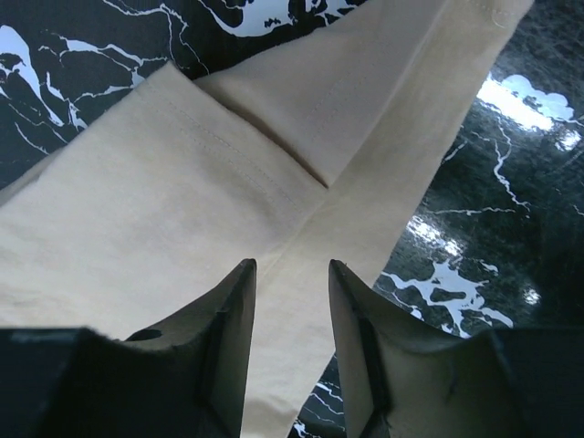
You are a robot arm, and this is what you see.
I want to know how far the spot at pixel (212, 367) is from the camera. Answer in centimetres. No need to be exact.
7 cm
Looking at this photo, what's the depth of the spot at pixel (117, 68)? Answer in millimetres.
167 mm
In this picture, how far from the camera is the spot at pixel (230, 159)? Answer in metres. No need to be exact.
0.16 m
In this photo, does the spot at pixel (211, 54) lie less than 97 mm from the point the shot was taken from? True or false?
False
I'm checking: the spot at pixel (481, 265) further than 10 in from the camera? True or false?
False
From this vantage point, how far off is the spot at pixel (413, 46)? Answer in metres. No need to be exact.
0.13 m
